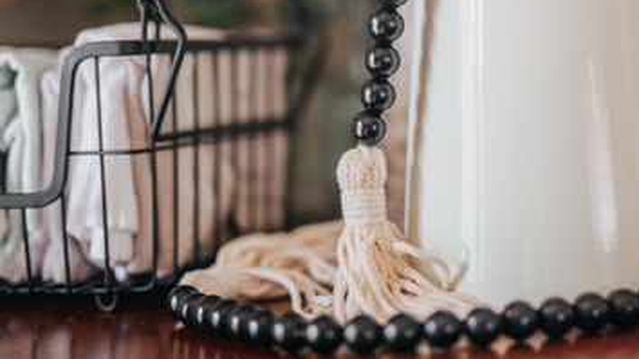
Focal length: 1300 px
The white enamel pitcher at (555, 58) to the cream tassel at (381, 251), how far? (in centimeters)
about 11.1 cm

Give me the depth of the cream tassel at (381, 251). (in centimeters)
about 55.2 cm

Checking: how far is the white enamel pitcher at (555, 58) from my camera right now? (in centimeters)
about 54.0 cm

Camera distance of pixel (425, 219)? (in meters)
about 0.563 m

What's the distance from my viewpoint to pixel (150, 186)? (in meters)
about 0.620 m

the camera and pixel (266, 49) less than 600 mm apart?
no

